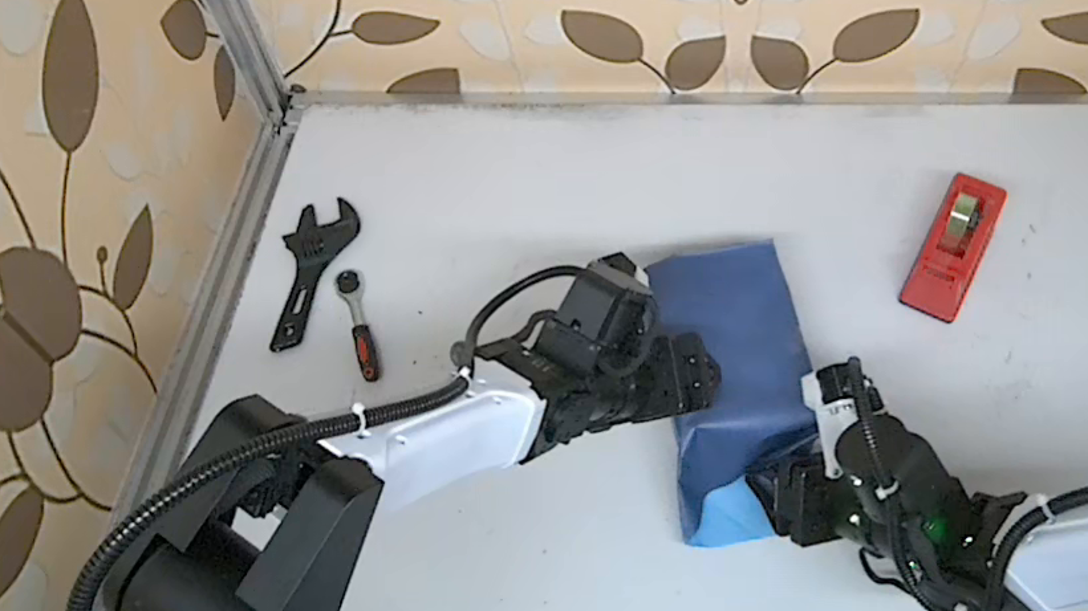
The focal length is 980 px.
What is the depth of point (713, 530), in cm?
88.3
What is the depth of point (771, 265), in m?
1.003
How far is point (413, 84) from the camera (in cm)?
125.6
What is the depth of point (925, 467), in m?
0.701
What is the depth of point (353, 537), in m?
0.467
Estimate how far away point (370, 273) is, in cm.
106.6
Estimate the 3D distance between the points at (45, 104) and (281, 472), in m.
0.530
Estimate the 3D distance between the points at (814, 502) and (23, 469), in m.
0.661
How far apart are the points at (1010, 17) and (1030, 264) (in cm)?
30.7
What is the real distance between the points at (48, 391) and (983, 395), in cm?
86.4
